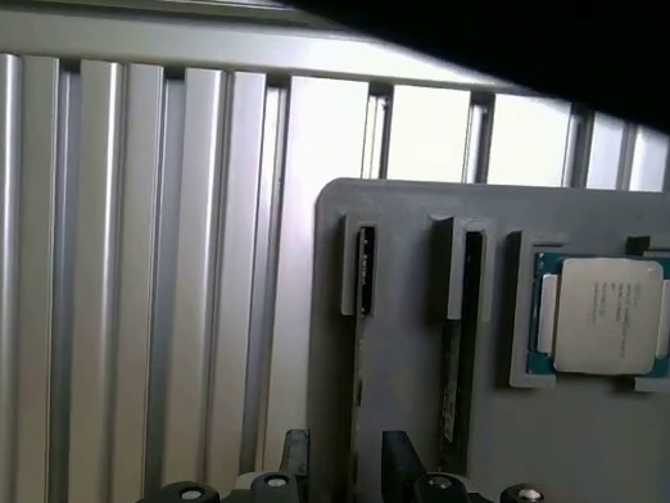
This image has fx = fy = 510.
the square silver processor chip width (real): 3.8 cm
